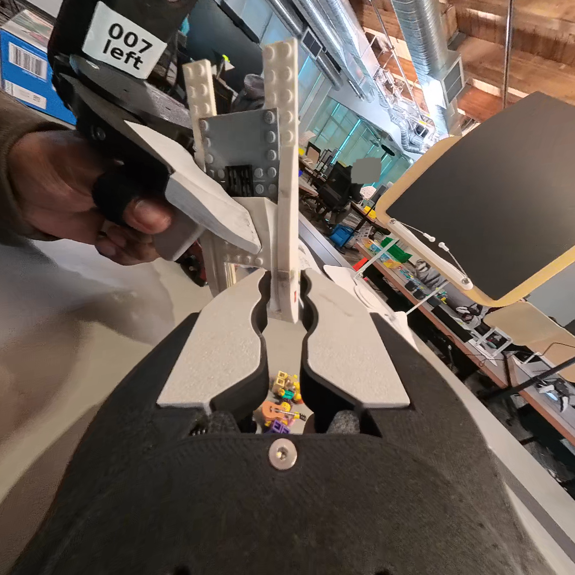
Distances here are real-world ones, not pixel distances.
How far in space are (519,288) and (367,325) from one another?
513mm

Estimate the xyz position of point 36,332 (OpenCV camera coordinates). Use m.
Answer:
(-0.165, 0.030, 0.159)

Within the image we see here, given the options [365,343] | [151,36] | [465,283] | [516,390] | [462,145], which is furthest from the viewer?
[516,390]

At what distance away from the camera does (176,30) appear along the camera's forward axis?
0.495ft

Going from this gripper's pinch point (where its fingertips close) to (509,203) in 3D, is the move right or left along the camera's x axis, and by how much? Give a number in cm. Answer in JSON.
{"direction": "right", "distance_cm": 42.4}

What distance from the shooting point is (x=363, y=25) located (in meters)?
4.57

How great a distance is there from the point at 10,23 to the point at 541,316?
2107mm

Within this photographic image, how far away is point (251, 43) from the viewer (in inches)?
186.93

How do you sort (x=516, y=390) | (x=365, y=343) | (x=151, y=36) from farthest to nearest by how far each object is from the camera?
1. (x=516, y=390)
2. (x=151, y=36)
3. (x=365, y=343)

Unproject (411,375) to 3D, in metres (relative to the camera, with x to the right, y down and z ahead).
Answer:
(0.036, 0.026, 0.071)

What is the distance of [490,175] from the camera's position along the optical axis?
48.4 centimetres

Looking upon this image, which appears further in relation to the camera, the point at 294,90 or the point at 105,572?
the point at 294,90

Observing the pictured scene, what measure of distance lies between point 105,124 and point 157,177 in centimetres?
2.9

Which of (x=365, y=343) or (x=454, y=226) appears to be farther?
(x=454, y=226)

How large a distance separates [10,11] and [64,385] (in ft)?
19.09

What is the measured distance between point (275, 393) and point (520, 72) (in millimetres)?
5284

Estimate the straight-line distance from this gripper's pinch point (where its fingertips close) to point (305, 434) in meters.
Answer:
0.10

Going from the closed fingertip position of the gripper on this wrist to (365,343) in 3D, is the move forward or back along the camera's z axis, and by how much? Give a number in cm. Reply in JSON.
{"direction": "back", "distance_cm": 6.3}

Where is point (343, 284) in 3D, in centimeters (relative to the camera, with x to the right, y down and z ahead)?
(12.6, -0.8, 54.0)

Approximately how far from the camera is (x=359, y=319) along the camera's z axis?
0.09m

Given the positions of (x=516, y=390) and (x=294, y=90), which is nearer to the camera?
(x=294, y=90)

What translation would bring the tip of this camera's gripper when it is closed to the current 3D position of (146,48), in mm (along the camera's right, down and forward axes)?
(-88, -143, 8)

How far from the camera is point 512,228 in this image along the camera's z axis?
1.471 ft

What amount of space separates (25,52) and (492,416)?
0.95 m

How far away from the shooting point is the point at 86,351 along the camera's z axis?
16.7 centimetres

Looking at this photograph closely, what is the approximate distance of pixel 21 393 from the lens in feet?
0.44

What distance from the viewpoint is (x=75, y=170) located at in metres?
0.14
